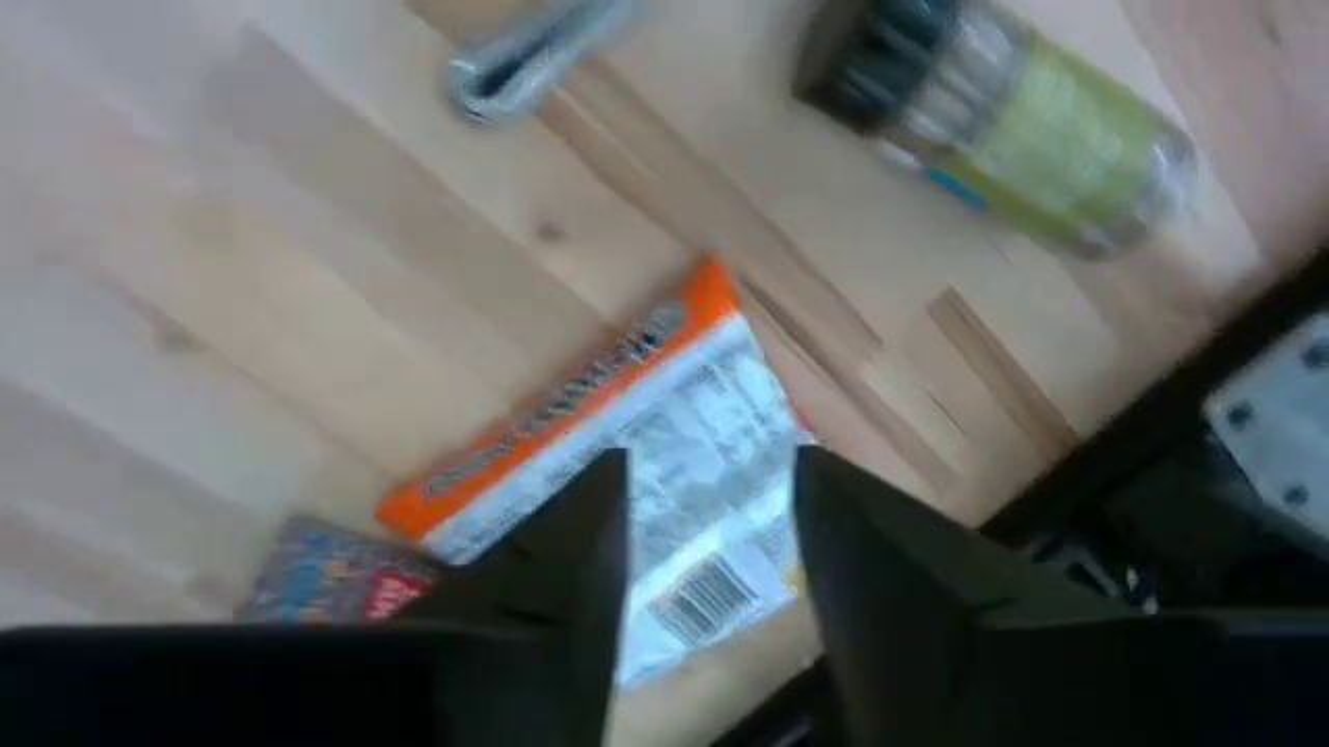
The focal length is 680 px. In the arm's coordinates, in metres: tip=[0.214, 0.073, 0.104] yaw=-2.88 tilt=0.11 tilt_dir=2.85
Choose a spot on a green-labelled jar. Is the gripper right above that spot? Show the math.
Green-labelled jar: pixel (997, 104)
Going straight down, the gripper lands at: (664, 274)
Gap right in the picture ≈ 0.081 m
Gap up in the picture ≈ 0.055 m
Picture right, in the arm's axes = (cos(yaw), sin(yaw)) = (cos(-2.88), sin(-2.88)) = (-0.966, -0.259)
Picture up, in the arm's axes = (-sin(yaw), cos(yaw)) = (0.259, -0.966)
Move = gap right · picture right + gap up · picture up = 0.081 · (-0.966, -0.259) + 0.055 · (0.259, -0.966) = (-0.064, -0.074) m
New position = tip + move = (0.214, 0.073) + (-0.064, -0.074) = (0.150, -0.001) m
Length of the move = √((-0.064)² + (-0.074)²) = 0.098 m
Lined up (within 0.02 m)? 0.098 ≥ 0.02, so no
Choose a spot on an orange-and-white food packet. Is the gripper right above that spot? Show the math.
Orange-and-white food packet: pixel (696, 467)
Going straight down, the gripper lands at: (664, 274)
Gap right in the picture ≈ 0.008 m
Gap up in the picture ≈ -0.056 m
Picture right, in the arm's axes = (cos(yaw), sin(yaw)) = (cos(-2.88), sin(-2.88)) = (-0.966, -0.259)
Picture up, in the arm's axes = (-sin(yaw), cos(yaw)) = (0.259, -0.966)
Move = gap right · picture right + gap up · picture up = 0.008 · (-0.966, -0.259) + (-0.056) · (0.259, -0.966) = (-0.022, 0.052) m
New position = tip + move = (0.214, 0.073) + (-0.022, 0.052) = (0.192, 0.125) m
Length of the move = √((-0.022)² + 0.052²) = 0.056 m
Lined up (within 0.02 m)? 0.056 ≥ 0.02, so no
